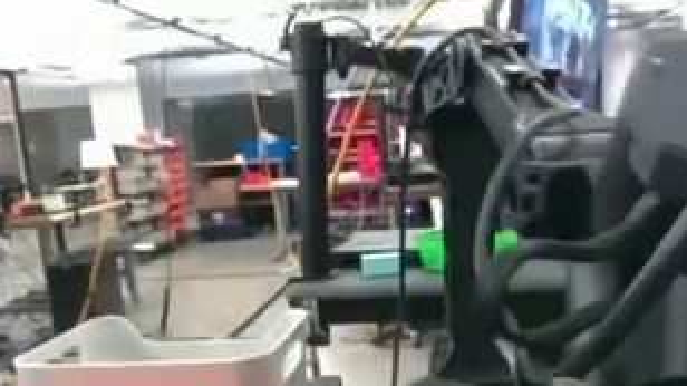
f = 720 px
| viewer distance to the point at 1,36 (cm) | 497 |
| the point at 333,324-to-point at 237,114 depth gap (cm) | 406 |
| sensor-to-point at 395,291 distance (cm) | 105 |
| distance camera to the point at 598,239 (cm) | 28 |
